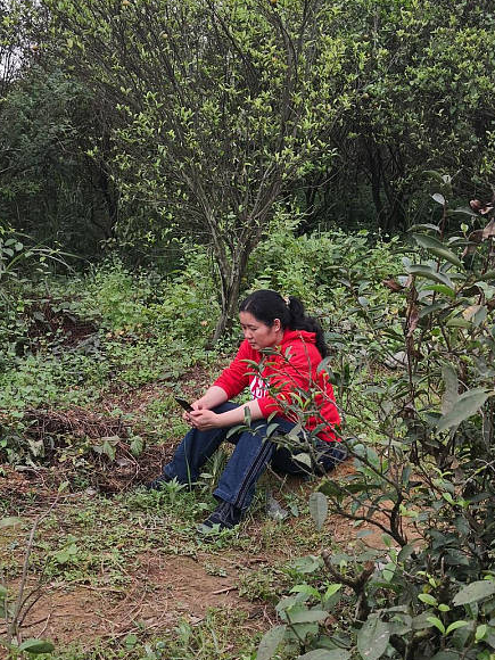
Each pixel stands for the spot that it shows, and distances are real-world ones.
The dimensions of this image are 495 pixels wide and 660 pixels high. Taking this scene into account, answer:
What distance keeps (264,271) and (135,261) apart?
2550 mm

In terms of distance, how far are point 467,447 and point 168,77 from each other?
4738 millimetres

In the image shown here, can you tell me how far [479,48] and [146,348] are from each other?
442 centimetres

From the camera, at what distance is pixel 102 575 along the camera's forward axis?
2.99 m

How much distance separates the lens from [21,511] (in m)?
3.51

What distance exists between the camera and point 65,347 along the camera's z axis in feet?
19.7

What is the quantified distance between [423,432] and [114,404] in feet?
11.5

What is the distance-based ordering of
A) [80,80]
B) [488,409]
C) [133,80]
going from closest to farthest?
[488,409], [133,80], [80,80]

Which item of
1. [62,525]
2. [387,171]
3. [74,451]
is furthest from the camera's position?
[387,171]

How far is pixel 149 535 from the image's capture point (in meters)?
3.33

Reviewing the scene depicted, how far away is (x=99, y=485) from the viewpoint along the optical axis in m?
3.85

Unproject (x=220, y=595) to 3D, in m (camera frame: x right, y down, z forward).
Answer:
(-0.10, 0.99, 2.88)

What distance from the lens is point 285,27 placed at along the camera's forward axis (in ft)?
18.3

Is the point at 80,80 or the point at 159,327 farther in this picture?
the point at 80,80

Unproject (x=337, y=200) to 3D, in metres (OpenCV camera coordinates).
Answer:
(1.07, -1.52, 9.55)

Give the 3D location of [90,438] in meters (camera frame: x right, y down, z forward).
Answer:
(-0.84, 0.58, 4.19)

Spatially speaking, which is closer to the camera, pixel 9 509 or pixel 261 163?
pixel 9 509

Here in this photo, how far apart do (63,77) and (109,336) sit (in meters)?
3.98

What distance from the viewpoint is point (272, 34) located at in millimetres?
6028

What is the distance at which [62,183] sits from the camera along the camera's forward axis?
30.0 ft

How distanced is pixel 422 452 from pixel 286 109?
4561mm

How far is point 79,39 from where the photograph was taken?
5866mm

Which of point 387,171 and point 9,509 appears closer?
point 9,509
